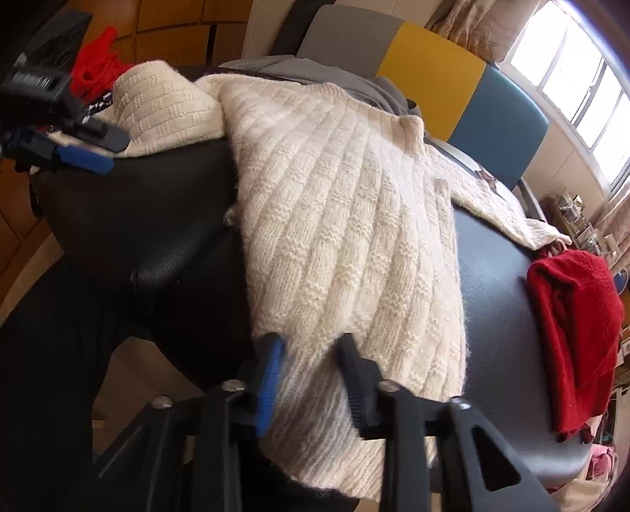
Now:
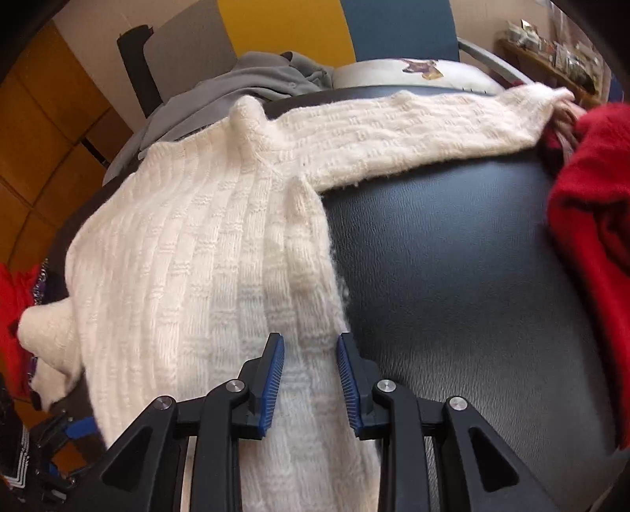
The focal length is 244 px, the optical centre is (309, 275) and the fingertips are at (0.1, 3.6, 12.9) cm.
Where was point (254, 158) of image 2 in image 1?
[415, 152]
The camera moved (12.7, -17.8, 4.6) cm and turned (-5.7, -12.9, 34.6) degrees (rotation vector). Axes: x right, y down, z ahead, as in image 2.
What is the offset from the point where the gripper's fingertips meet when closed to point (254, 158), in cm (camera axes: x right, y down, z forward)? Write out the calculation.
In image 1: (415, 152)
Lens distortion: too large to triangulate
Estimated depth ≈ 21.4 cm
Right of the camera ≈ -5.3 cm
Down from the camera ≈ -11.4 cm
Offset = (right, down, depth) - fingertips = (-5.3, -11.4, 21.4) - (0.1, 3.6, 12.9) = (-5.4, -15.0, 8.5) cm
Between the fingers? no
